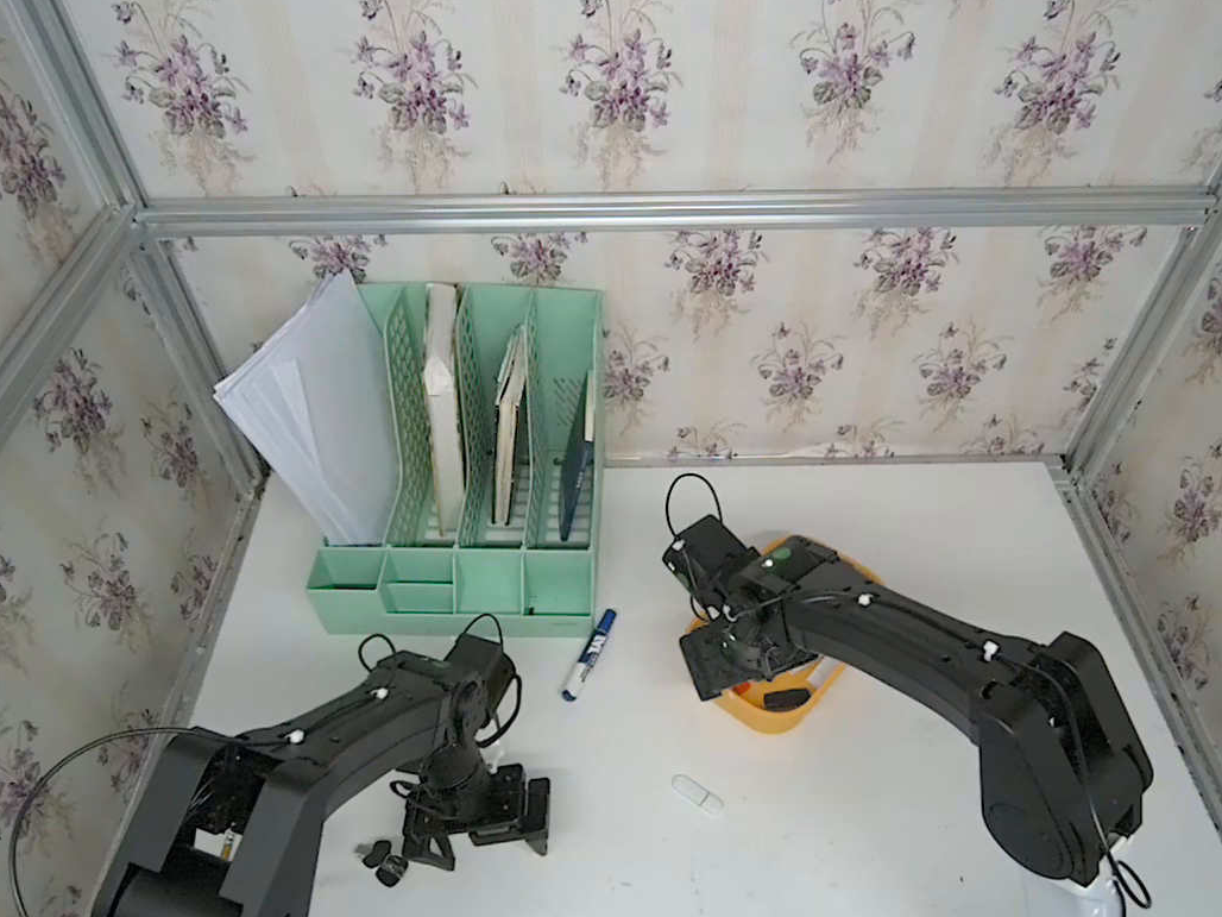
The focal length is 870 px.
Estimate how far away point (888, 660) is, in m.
0.595
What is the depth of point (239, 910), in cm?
44.8
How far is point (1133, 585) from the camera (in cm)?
116.3
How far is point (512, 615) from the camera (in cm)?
103.1
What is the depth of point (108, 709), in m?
0.950
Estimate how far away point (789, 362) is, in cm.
116.7
